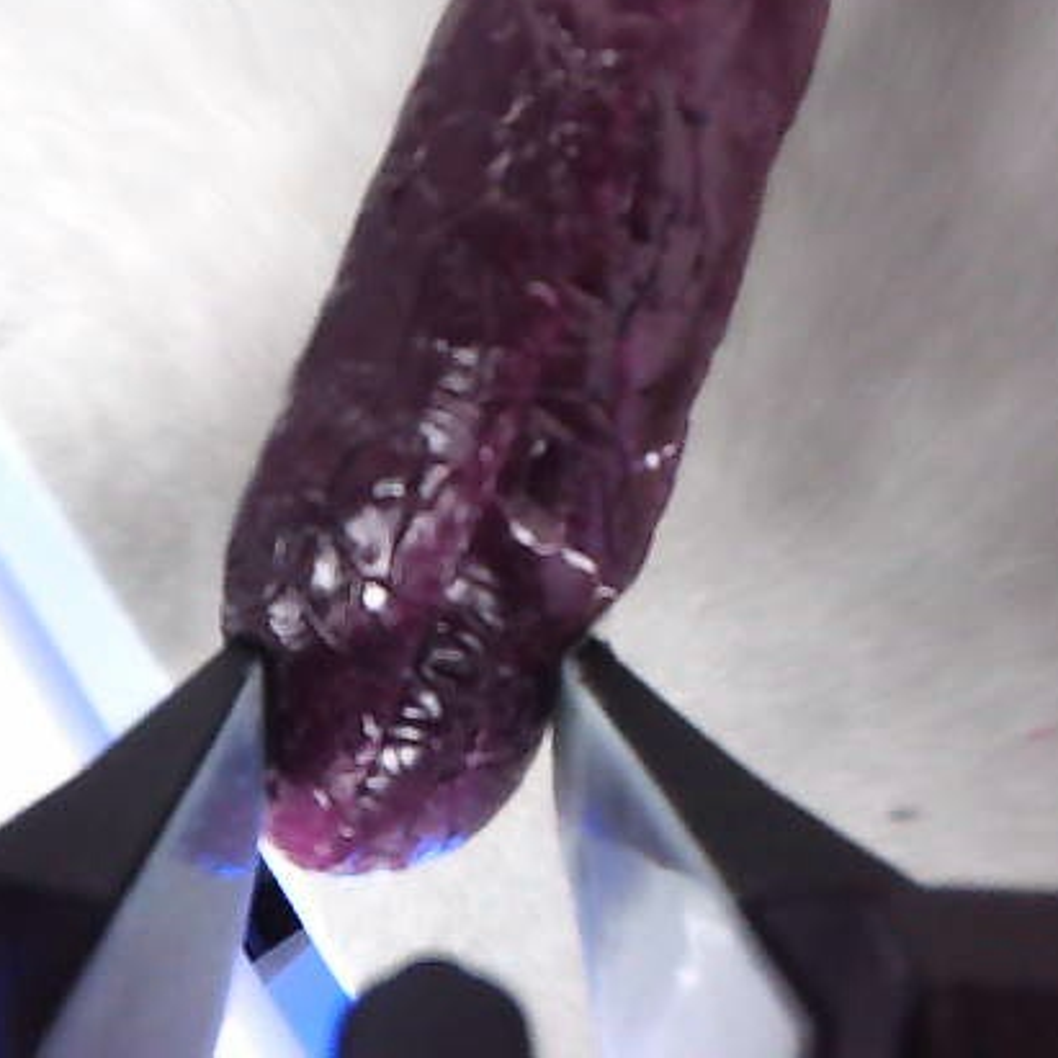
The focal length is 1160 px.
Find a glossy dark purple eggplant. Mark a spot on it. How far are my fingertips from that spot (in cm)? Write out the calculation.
Where the fingertips would meet: pixel (416, 659), depth ≈ 13.4 cm
Glossy dark purple eggplant: pixel (552, 335), depth ≈ 11.3 cm
Ahead = object depth − fingertip depth = 11.3 − 13.4 = -2.1 cm
Right of the fingertips ≈ 1.3 cm
Down from the fingertips ≈ -3.6 cm
Straight-line distance = √(ahead² + right² + down²) = √((-2.1)² + 1.3² + (-3.6)²) = 4.4 cm
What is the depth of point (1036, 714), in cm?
22.2
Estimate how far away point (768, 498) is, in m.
0.235
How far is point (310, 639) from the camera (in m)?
0.116
